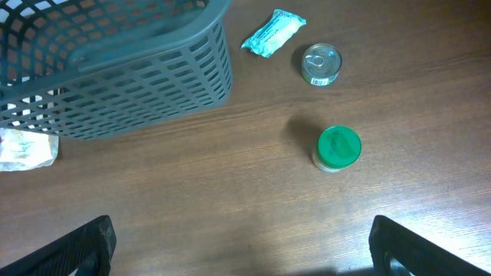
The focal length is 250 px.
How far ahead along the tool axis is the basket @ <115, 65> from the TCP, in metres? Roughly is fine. 0.18 metres
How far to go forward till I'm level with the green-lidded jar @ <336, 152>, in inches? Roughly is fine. 11 inches
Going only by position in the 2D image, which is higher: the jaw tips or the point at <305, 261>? The jaw tips
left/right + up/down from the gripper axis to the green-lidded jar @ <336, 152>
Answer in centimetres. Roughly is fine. Right 14 centimetres / down 11 centimetres
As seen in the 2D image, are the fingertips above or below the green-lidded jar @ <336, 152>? Below
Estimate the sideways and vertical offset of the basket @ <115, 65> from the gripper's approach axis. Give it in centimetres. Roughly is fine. Left 13 centimetres / up 3 centimetres
